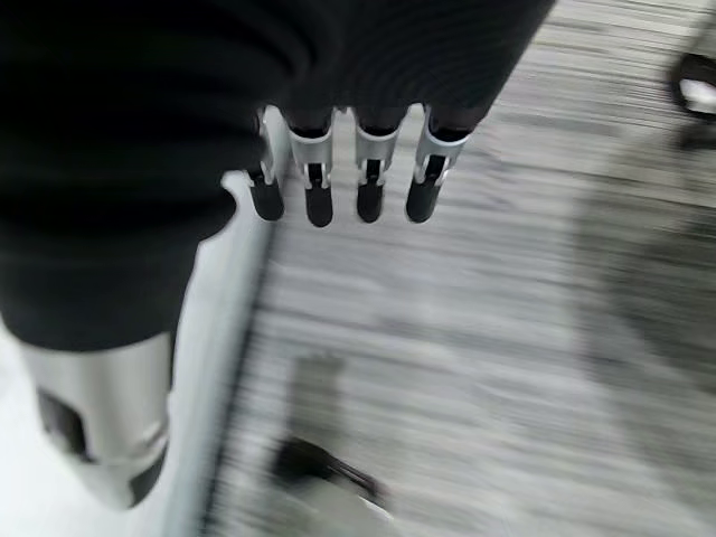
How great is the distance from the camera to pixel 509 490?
0.509 m

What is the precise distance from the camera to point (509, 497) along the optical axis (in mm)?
506

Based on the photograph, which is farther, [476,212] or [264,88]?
[476,212]

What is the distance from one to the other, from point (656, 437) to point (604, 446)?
8.0 centimetres

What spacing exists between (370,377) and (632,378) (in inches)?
16.02

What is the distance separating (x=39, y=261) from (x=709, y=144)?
1.049m

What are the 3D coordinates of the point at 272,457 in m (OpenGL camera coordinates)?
(-0.101, -0.252, -0.520)

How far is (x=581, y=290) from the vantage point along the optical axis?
59.9 cm

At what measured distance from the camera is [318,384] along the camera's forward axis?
0.554m

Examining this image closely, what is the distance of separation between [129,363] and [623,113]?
0.975 m

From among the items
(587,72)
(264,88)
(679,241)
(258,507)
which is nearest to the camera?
(264,88)

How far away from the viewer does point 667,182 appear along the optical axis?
2.181ft

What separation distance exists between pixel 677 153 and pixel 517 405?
0.609m

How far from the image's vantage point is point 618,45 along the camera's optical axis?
0.793 metres

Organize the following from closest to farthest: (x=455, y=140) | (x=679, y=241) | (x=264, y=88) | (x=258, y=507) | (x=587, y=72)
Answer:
(x=264, y=88) < (x=455, y=140) < (x=258, y=507) < (x=679, y=241) < (x=587, y=72)

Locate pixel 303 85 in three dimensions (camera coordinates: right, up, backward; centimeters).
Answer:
(-0.8, 4.0, -7.1)

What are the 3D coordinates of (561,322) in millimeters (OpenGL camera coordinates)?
(361, -61, -583)

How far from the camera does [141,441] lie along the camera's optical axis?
78 millimetres

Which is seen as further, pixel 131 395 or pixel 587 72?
pixel 587 72

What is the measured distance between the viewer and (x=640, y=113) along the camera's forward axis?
2.372 ft

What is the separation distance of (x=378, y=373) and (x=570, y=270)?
1.237 feet

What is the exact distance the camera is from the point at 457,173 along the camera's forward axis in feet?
2.220

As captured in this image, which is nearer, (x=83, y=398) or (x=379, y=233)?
(x=83, y=398)
